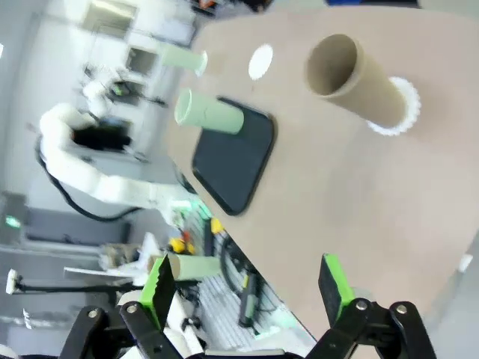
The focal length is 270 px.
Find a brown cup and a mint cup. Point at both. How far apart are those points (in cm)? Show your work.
Brown cup: at (343, 75), depth ≈ 32.9 cm
Mint cup: at (198, 110), depth ≈ 59.8 cm
Difference across the image ≈ 23.8 cm
Depth difference = 59.8 − 32.9 = 26.9 cm
Total distance = √(difference across the image² + depth difference²) = √(23.8² + 26.9²) = 35.9 cm
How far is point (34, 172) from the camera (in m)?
3.420
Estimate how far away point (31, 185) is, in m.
3.434
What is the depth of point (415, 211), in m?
0.325
